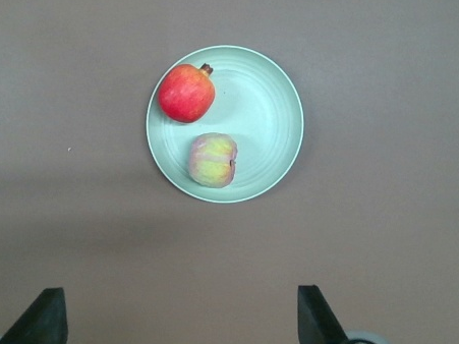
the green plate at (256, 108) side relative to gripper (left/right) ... right
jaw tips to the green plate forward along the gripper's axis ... 42.9 centimetres
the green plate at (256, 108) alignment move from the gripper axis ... 8.7 centimetres right and 7.4 centimetres up
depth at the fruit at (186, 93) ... 51.6 centimetres
